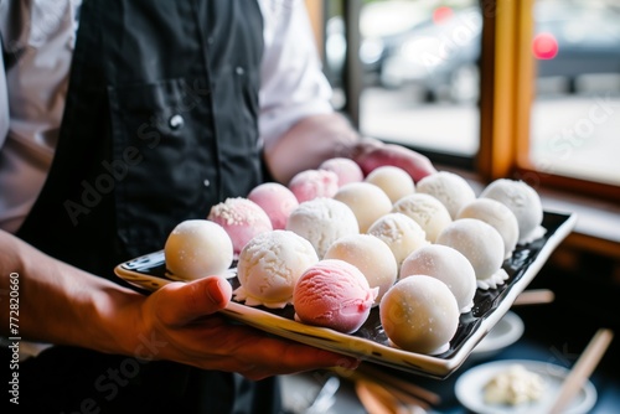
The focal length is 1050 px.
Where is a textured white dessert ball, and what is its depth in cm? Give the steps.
Position in the image: (419, 315)
Edge pixels: (389, 289), (449, 341)
Size in the image = sqrt((449 - 389)**2 + (341 - 289)**2) = 79 px
True size ~ 5.4 cm
Depth = focal length * true size / size in the image = 1050 * 5.4 / 79 = 71.8 cm
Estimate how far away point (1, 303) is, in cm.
80.4
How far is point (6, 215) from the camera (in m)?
0.912
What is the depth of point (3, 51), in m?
0.879
